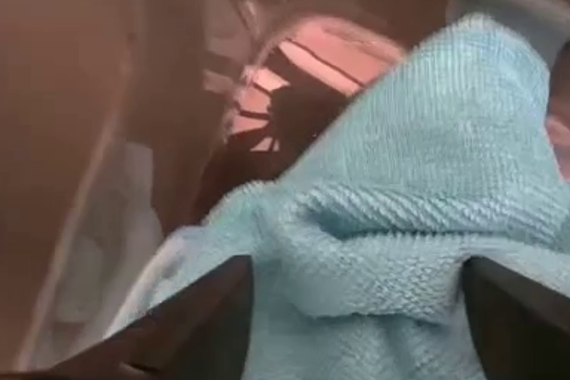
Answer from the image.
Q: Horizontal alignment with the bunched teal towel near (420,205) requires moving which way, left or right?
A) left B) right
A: B
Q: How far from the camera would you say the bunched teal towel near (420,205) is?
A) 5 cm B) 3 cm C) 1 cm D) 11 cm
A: D
